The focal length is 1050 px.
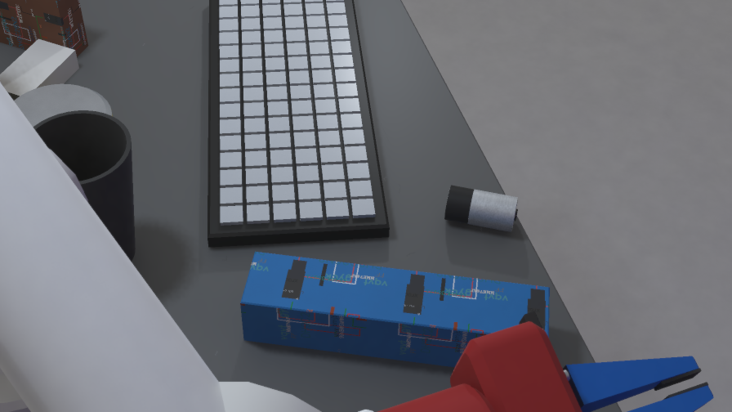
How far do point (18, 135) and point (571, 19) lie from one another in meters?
2.271

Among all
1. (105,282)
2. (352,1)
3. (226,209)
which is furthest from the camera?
(352,1)

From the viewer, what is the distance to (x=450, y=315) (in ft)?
2.173

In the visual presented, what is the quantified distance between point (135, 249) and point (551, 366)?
1.279 feet

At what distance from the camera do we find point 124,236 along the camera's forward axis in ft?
2.336

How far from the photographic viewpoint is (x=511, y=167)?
2.194 m

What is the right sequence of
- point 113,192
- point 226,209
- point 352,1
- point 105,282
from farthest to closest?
1. point 352,1
2. point 226,209
3. point 113,192
4. point 105,282

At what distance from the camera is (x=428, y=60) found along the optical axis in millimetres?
910

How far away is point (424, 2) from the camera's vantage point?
8.527 feet

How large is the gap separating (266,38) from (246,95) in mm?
76

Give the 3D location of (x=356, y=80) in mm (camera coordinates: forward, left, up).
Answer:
(865, 8, 104)

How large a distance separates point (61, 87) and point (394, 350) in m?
0.345

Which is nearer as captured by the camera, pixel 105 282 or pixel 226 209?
pixel 105 282

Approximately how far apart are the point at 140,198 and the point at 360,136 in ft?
0.572

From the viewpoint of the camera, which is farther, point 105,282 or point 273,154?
point 273,154

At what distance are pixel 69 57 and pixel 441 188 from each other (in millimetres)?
331

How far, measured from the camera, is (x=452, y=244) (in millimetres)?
760

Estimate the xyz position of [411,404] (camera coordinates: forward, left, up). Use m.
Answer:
(0.440, -0.019, -0.083)

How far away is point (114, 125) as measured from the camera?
2.270 ft

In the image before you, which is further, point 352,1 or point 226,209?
point 352,1

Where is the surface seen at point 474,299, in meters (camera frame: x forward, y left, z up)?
(0.672, -0.069, -0.060)

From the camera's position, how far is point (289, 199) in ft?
2.506

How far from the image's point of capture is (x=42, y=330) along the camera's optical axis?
0.403 m
